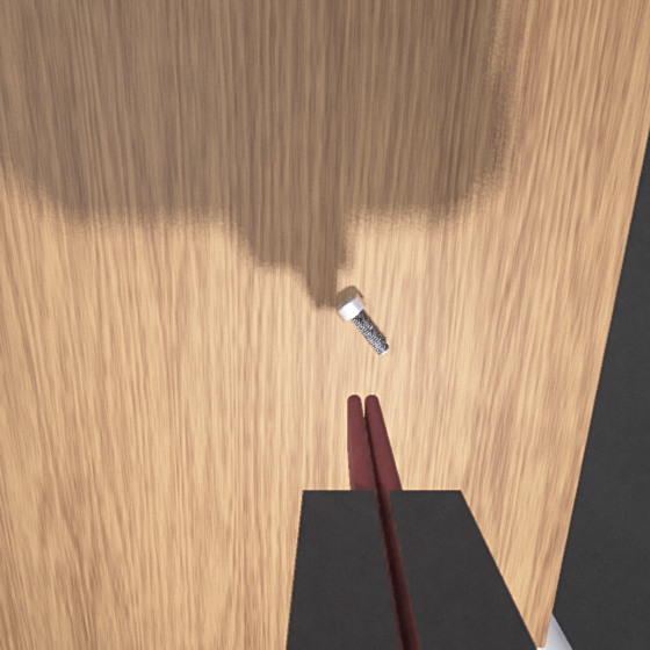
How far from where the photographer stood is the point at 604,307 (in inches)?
8.57

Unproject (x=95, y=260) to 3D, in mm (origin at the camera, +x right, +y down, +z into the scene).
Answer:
(-121, -34, 217)

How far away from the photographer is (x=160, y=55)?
0.193 metres

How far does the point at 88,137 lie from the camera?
0.202 m

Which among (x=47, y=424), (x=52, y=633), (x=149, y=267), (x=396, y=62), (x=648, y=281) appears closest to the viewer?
(x=396, y=62)

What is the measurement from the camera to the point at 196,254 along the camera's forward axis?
215 mm

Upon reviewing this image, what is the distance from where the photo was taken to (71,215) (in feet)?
0.693

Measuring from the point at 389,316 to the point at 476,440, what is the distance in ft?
0.296

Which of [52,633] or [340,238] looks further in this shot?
[52,633]

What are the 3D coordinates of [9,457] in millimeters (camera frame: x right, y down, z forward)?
(-188, 79, 245)

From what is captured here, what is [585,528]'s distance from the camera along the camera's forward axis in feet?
3.802

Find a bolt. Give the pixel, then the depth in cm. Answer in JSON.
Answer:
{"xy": [361, 322], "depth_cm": 21.0}

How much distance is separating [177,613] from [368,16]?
14.19 inches

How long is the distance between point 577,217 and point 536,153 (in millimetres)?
38

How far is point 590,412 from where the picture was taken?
23.2 centimetres

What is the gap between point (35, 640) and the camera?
278 millimetres

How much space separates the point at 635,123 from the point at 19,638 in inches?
18.80

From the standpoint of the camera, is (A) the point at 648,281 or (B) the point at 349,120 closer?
(B) the point at 349,120
